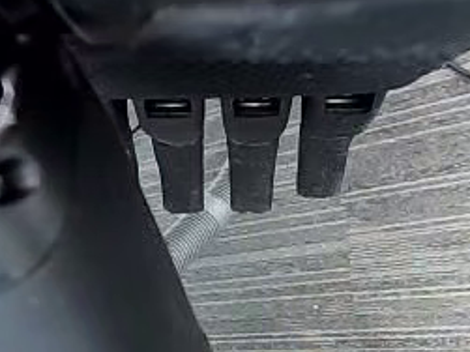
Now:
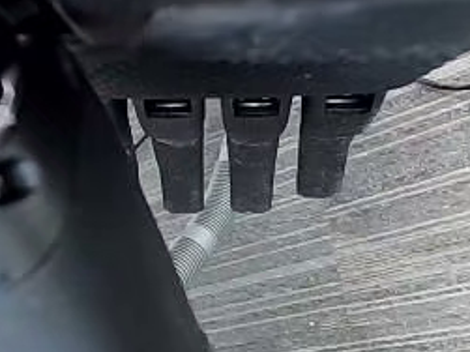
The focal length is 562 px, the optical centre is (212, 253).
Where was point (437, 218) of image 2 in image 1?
[457, 214]
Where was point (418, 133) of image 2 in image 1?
[450, 125]
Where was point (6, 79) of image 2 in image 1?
on the gripper
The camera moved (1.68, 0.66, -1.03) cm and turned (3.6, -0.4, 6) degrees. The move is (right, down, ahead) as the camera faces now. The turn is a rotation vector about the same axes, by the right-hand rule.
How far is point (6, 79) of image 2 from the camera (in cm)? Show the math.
Match in image 1: it moves with the camera, so can't triangulate
Estimated depth: about 5.1 cm
